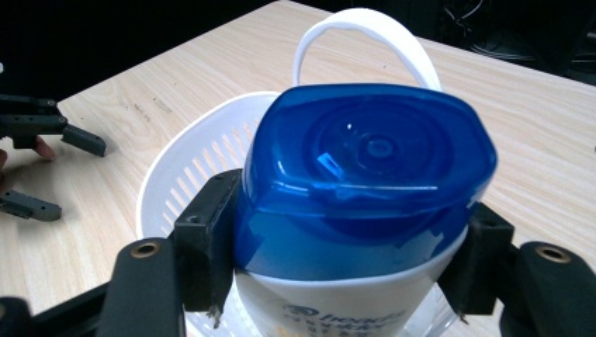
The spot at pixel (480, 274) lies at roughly 3 inches from the camera.
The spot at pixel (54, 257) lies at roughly 10 inches from the camera.
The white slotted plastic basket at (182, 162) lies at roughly 7 inches from the camera.
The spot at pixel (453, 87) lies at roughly 13 inches from the camera.
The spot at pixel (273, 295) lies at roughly 3 inches from the camera.
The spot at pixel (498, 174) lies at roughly 10 inches from the camera.
